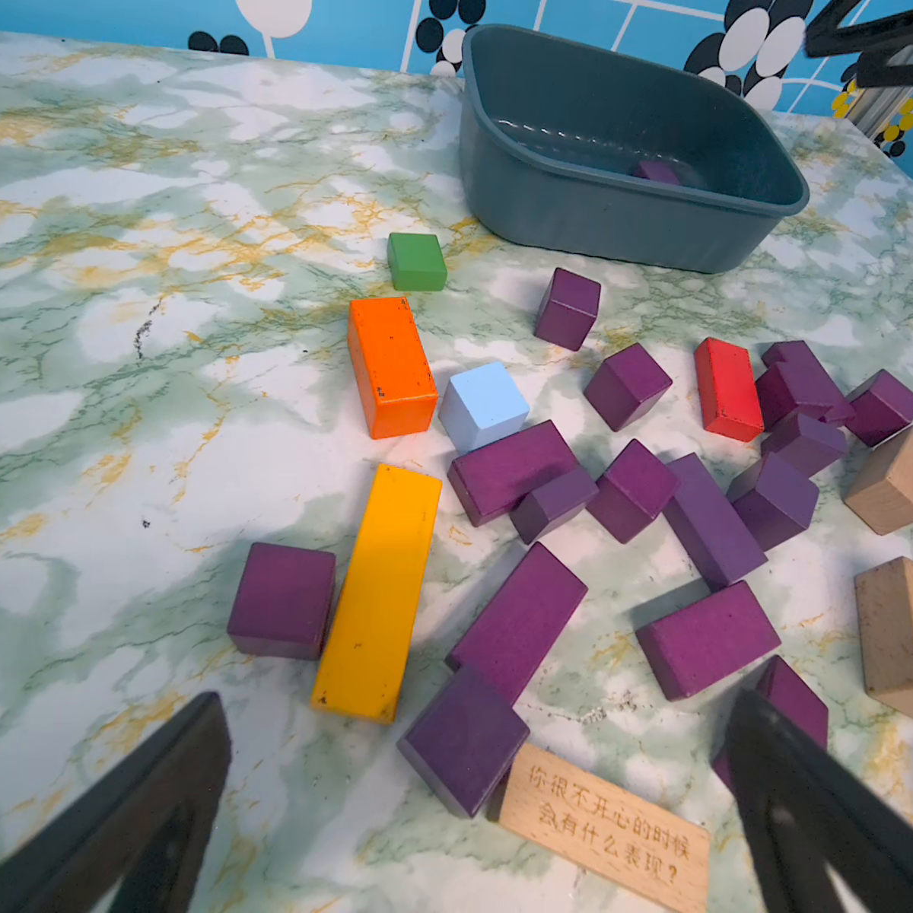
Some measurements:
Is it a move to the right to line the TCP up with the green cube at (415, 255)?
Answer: No.
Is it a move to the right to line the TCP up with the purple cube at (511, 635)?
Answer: Yes.
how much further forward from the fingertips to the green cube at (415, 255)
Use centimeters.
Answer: 24.9
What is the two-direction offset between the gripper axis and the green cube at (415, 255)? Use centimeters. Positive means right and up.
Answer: [-3.1, 3.7]
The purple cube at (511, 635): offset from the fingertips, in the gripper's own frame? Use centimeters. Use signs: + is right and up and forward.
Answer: [1.8, -7.1, 8.3]
